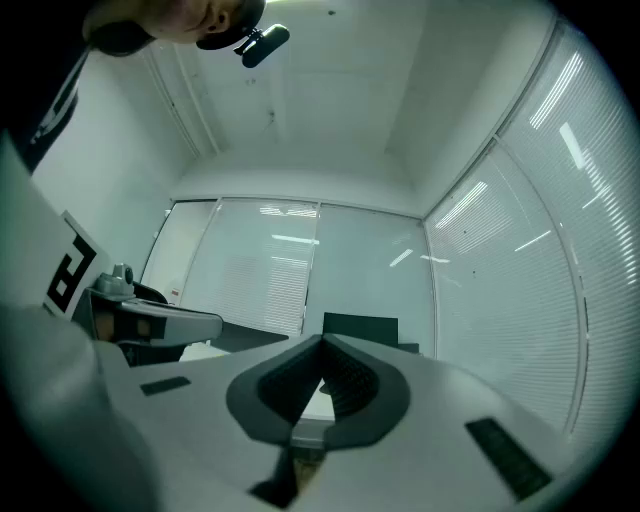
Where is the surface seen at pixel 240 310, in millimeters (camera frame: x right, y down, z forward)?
(-732, 476, 1221)

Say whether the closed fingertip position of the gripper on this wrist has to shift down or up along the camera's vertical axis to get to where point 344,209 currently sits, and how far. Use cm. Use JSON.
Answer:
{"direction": "up", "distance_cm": 59.9}

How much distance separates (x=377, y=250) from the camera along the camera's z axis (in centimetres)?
148.1

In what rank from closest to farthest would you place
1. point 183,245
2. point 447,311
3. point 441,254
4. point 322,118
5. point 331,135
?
1. point 447,311
2. point 441,254
3. point 183,245
4. point 322,118
5. point 331,135

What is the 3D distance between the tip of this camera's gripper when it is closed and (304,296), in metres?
1.217

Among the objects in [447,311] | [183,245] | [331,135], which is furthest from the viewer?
[331,135]

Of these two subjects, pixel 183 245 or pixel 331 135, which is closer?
pixel 183 245

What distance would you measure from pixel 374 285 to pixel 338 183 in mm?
1311

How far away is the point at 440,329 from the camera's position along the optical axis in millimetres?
1120

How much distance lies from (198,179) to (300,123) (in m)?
1.819

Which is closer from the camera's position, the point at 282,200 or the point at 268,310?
the point at 268,310

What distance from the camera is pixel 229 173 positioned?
1.861 m

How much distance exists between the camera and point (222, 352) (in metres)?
1.040

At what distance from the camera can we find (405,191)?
1812 mm

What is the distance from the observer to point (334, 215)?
1622 millimetres

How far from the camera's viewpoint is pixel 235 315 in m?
1.202

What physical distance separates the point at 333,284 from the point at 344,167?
1637 mm

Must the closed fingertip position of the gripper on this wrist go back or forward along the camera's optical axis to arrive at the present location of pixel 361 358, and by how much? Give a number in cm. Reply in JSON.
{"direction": "back", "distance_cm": 3.8}

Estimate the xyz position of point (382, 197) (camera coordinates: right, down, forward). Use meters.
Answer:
(0.752, -0.749, 1.742)

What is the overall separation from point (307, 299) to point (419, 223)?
157.2 centimetres

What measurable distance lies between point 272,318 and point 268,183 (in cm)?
160.0

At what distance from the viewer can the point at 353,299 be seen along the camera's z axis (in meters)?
1.289

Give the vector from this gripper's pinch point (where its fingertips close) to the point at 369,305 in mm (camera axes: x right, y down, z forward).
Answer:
(425, 372, 1166)

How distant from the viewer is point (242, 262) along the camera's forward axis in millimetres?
1393

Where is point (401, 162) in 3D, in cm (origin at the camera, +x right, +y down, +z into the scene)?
(130.7, -156.8, 208.7)

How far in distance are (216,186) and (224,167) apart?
1.463 ft
